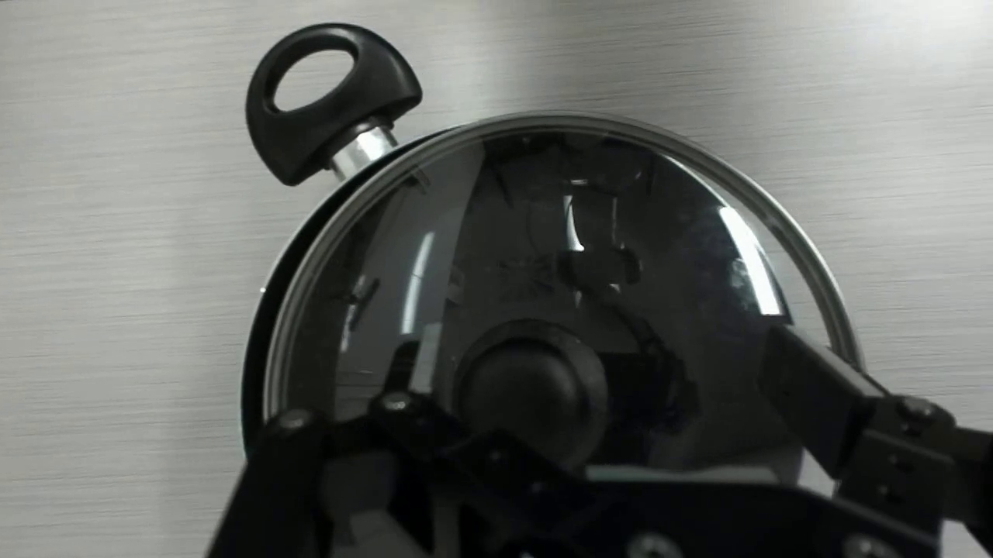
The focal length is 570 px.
(1) The black knob seen at (298, 136) — how wide is it in reality? A rough figure will do. Tell me briefly.
Solution: Just about 3 inches.
(2) what is distance of the black knob seen at (298, 136) to the camera
A rough figure will do. Answer in a sentence.
Solution: It's roughly 10 inches from the lens.
